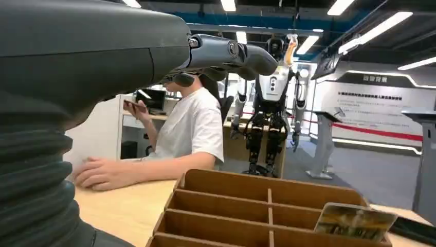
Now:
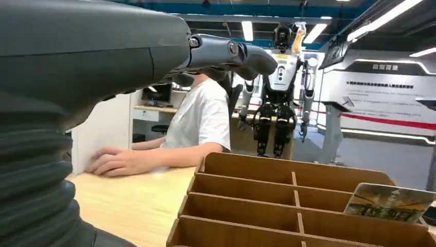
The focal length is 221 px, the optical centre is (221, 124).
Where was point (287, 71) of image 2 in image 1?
[279, 82]
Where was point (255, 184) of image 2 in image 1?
[232, 202]
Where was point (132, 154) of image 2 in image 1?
[118, 166]
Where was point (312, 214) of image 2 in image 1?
[284, 232]
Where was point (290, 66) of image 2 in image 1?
[282, 76]
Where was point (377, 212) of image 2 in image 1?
[345, 231]
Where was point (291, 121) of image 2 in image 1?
[283, 130]
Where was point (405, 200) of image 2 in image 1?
[369, 220]
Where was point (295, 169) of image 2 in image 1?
[271, 186]
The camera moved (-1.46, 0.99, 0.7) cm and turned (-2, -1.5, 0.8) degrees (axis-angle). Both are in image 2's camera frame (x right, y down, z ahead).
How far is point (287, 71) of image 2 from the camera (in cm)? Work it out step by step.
Match in image 1: (279, 82)
Lens distortion: small
With the camera's turn undone = (279, 82) rotated by (2, 1.5, -0.8) degrees = (285, 73)
Parallax in x = 285 − 287 = -2 px, too small to triangulate
Estimated depth ≈ 174.1 cm
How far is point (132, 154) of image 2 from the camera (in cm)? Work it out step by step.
Match in image 1: (118, 166)
Lens distortion: small
With the camera's turn undone = (118, 166) rotated by (2, 1.5, -0.8) degrees = (126, 159)
Parallax in x = 126 − 132 = -6 px, too small to triangulate
Estimated depth ≈ 49.9 cm
